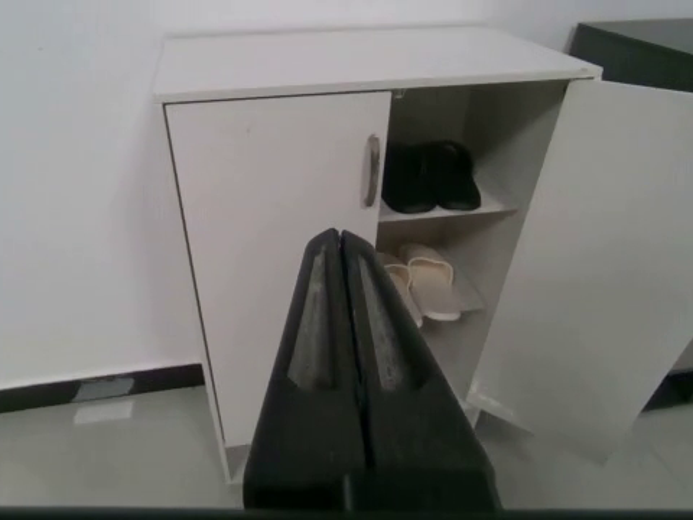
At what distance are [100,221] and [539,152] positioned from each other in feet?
2.266

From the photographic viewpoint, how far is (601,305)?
2.278ft

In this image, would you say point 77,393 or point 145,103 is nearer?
point 145,103

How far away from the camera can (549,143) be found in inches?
24.95

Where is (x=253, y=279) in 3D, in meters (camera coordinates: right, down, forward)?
(-0.123, 0.025, 0.609)

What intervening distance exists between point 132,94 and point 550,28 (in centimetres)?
67.2

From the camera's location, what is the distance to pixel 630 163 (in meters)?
0.597

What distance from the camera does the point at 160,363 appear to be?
99.4cm

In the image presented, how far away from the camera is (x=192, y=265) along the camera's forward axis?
56.8 centimetres

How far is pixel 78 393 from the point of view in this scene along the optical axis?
3.185 feet

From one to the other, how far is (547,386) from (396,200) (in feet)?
1.339

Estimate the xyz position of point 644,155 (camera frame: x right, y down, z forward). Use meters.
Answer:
(0.348, -0.123, 0.585)

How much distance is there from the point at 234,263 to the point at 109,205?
0.321 meters

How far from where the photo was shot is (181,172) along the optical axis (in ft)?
1.635

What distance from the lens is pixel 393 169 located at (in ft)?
2.369

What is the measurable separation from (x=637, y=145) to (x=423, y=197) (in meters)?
0.260

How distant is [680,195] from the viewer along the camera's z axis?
588mm

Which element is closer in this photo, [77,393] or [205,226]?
[205,226]

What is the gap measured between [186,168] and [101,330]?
0.568 metres

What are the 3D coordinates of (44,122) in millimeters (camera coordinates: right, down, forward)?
(-445, -204, 652)

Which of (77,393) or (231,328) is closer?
(231,328)
